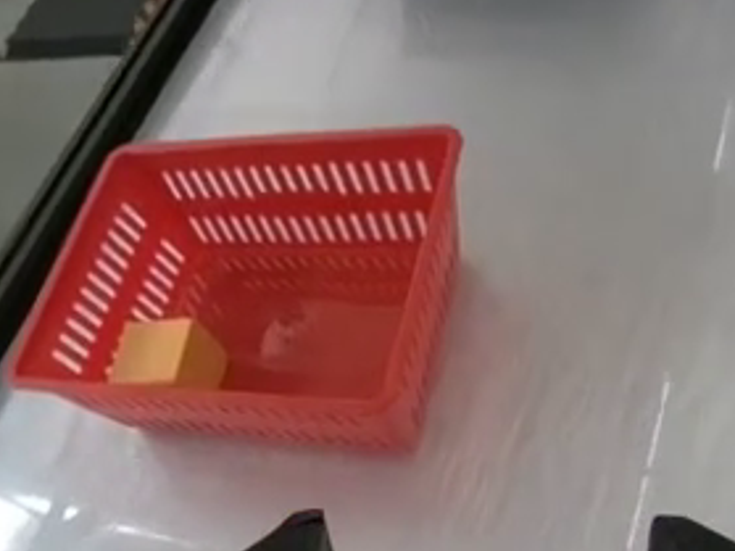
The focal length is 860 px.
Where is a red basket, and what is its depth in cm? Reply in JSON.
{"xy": [277, 235], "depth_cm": 34.8}
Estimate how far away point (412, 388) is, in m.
0.285
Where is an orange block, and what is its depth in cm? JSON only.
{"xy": [172, 354], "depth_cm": 31.6}
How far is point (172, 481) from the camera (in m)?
0.330
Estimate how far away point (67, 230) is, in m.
0.415
